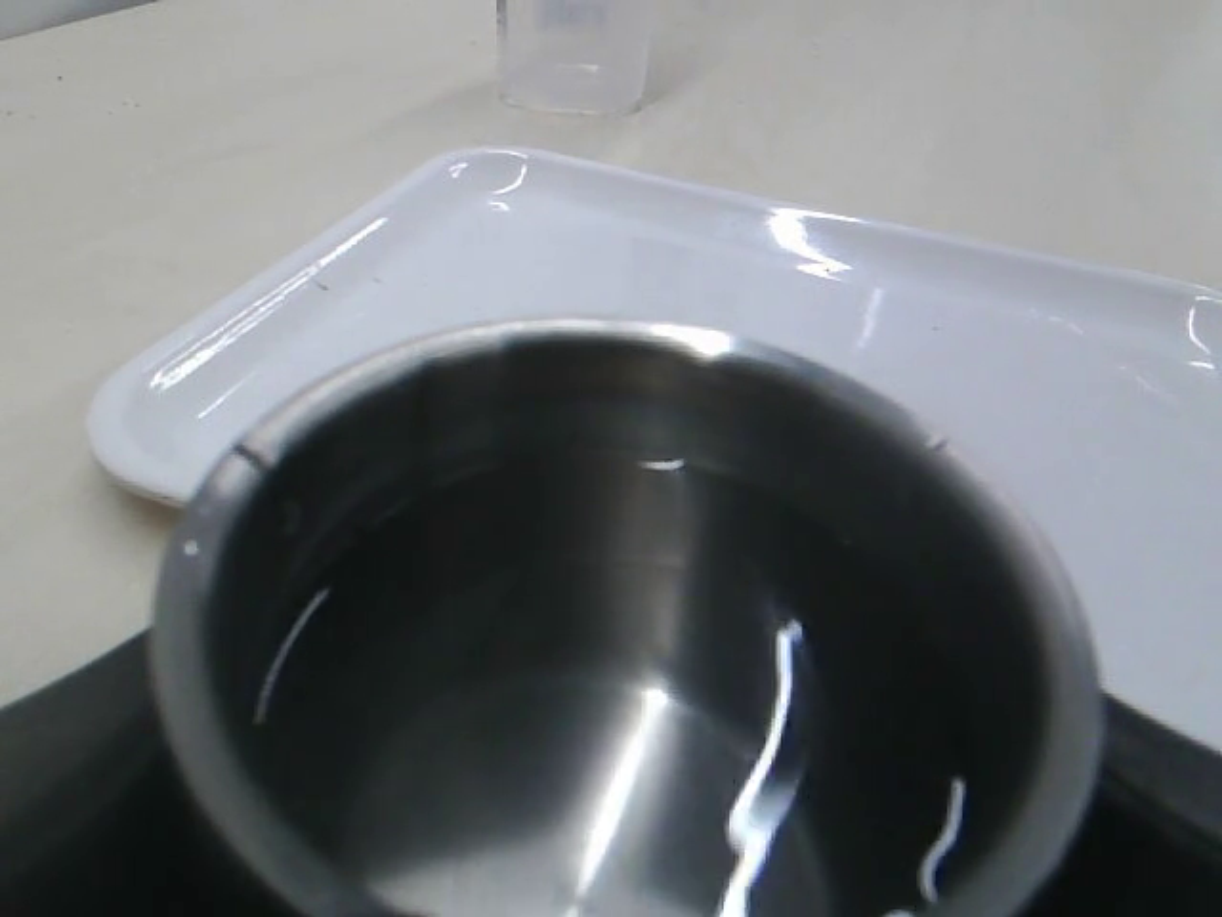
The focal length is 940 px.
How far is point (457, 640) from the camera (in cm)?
11.2
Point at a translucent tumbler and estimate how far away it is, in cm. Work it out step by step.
Position in the image: (575, 56)
Endpoints: (501, 57), (648, 57)
Size in the image = 648 − 501 = 147 px
Physical size ≈ 5.9 cm
Distance from the camera = focal length × physical size / size in the image = 940 × 5.9 / 147 = 37.7 cm
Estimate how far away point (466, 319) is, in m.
0.249
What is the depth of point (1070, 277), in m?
0.279
